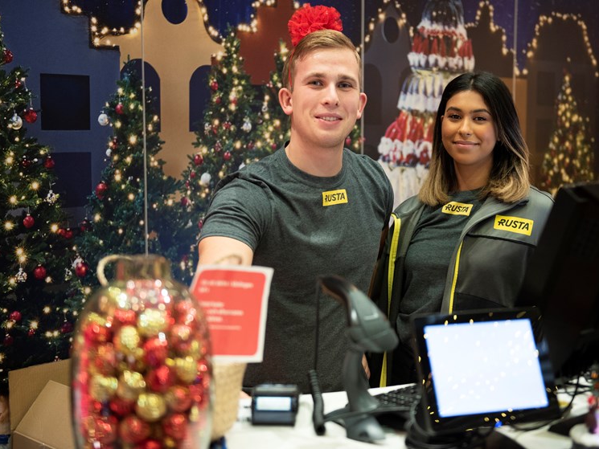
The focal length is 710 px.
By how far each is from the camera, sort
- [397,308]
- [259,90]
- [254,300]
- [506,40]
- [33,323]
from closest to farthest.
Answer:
[254,300], [397,308], [33,323], [259,90], [506,40]

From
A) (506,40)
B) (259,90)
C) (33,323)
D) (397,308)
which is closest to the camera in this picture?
(397,308)

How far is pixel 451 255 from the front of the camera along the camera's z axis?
87.9 inches

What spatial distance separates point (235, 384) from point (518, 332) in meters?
0.63

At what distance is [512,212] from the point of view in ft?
7.28

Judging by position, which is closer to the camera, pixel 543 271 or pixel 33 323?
pixel 543 271

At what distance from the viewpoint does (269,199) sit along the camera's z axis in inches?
76.2

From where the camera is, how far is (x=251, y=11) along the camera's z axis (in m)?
3.78

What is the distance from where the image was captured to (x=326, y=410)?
1579mm

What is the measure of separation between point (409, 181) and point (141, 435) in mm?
3715

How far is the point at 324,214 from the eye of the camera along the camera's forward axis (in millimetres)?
1998

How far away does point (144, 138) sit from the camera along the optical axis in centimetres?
339

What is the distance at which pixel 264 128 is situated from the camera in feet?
12.6

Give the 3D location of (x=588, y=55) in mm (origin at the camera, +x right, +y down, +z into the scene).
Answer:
(2435, -1421, 5954)

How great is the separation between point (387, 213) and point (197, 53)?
5.77ft

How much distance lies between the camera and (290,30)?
2.19 metres

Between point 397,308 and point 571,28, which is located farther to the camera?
point 571,28

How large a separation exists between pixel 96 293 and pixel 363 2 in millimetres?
3495

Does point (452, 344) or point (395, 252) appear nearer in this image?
point (452, 344)

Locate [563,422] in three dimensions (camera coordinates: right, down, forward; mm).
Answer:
(564, 425, 1513)

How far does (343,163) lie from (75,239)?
1554mm

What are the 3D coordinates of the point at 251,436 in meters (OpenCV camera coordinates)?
(-0.10, 0.44, 1.46)

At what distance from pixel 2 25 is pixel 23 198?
72cm
